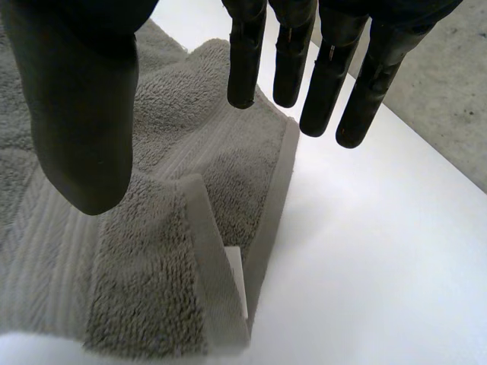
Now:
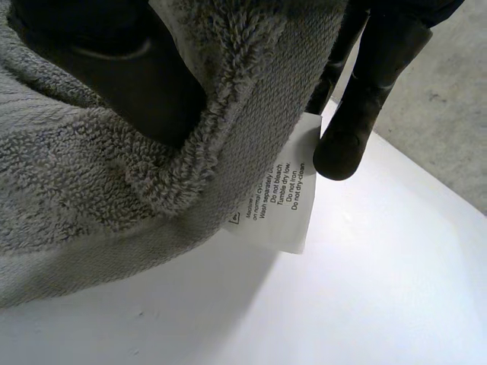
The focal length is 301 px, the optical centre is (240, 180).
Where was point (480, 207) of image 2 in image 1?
out of view
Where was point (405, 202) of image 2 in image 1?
out of view
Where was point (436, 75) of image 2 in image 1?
out of view
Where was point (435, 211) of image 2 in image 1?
out of view
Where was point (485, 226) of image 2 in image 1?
out of view
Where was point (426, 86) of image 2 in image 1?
out of view
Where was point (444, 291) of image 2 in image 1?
out of view
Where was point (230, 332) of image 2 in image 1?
out of view
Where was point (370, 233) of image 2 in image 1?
out of view
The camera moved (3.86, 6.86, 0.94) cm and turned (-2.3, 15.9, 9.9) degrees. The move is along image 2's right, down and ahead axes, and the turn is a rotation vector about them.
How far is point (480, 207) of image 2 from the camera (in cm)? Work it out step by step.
In image 1: out of view, so can't triangulate
Depth ≈ 54.6 cm
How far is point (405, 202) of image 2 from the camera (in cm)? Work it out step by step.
In image 1: out of view, so can't triangulate
Depth ≈ 37.7 cm
